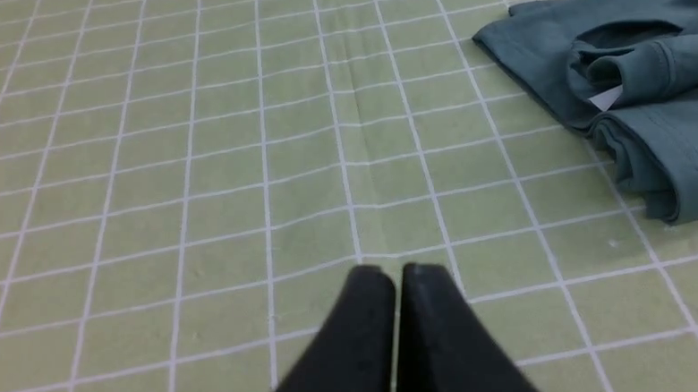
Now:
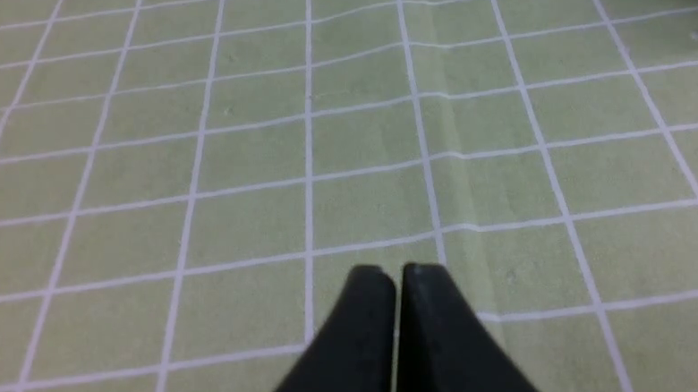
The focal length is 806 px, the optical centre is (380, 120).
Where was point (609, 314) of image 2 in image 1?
out of view
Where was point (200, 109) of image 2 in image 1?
[170, 334]
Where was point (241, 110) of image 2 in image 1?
[209, 334]
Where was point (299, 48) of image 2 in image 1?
[260, 260]
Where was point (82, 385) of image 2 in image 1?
out of view
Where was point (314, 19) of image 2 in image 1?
[273, 225]
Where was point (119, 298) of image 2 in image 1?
out of view
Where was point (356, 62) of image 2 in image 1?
[314, 276]
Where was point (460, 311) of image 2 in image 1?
on the gripper
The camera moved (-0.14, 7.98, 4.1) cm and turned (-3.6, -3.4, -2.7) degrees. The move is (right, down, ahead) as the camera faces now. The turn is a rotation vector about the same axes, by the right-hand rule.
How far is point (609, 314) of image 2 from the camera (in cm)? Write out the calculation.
Match in image 1: out of view, so can't triangulate
Depth by eye ≈ 25.7 cm
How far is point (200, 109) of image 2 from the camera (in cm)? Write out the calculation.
Match in image 1: (170, 334)
Lens distortion: small
With the camera's turn undone = (170, 334) rotated by (3.6, 3.4, 2.7) degrees = (215, 269)
Disparity in y = 269 - 109 = 160 px
Pixels from centre = 269 - 120 = 149 px
Depth = (focal length · move down - pixels from centre · move ahead) / disparity = (806 · 7.98 - 149 · 4.1) / 160 = (6431.88 - 610.9) / 160 = 5820.98 / 160 = 36.4 cm
